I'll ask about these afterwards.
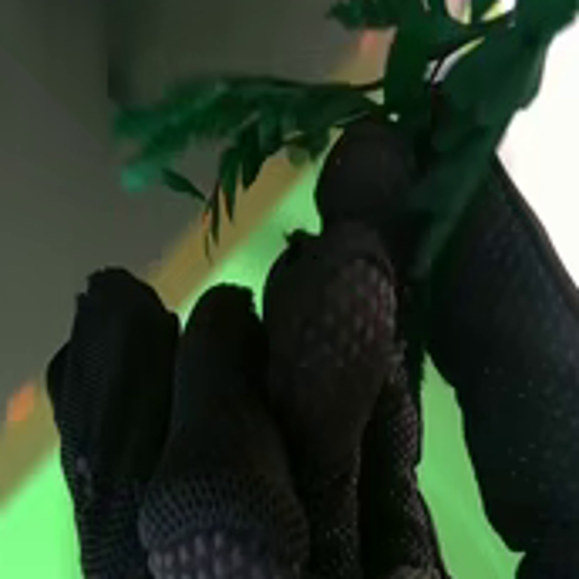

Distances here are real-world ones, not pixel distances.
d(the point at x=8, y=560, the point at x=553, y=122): 3087 mm
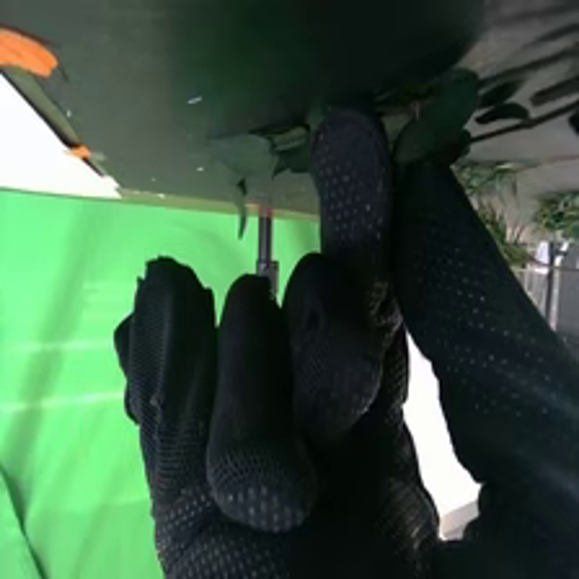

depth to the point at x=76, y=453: 1054 mm
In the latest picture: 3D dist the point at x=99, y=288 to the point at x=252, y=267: 576 mm
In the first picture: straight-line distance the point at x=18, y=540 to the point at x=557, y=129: 3057 mm
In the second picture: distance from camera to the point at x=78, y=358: 1056 mm
